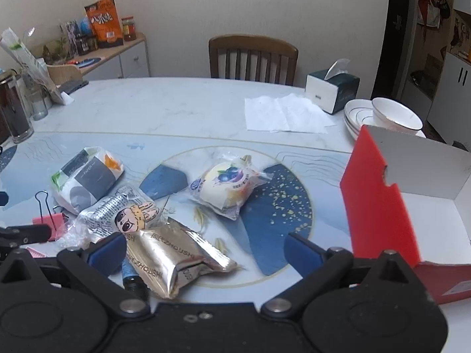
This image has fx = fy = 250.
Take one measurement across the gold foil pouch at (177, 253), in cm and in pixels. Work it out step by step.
Actual size ≈ 6.4 cm
Edges: (164, 224), (191, 281)
Apparent size = √((191 − 164)² + (281 − 224)²) = 63 px
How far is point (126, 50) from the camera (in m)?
1.031
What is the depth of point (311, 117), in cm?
49.6
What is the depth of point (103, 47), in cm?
105.4
